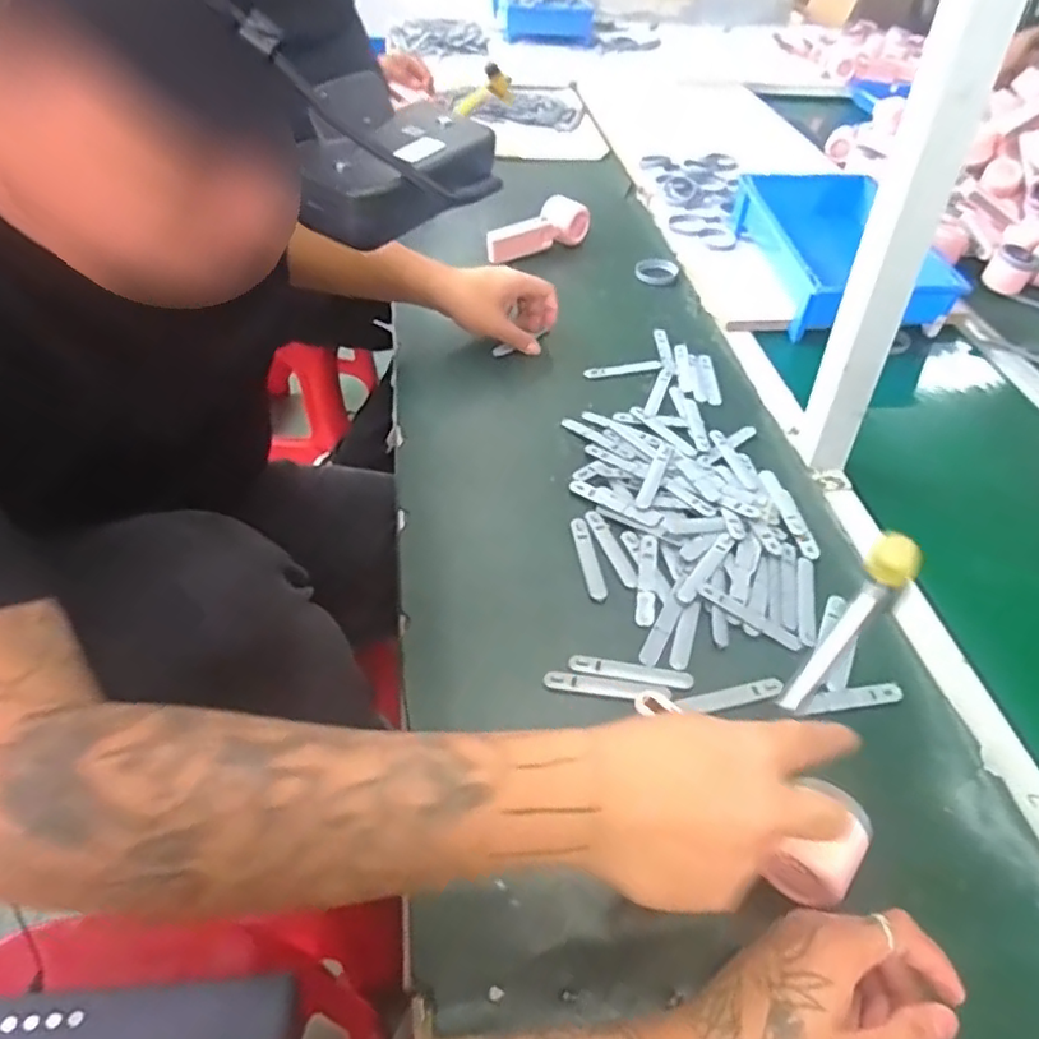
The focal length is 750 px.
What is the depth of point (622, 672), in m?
0.575
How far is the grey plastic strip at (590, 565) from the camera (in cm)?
66.0
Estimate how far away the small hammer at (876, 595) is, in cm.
41.5
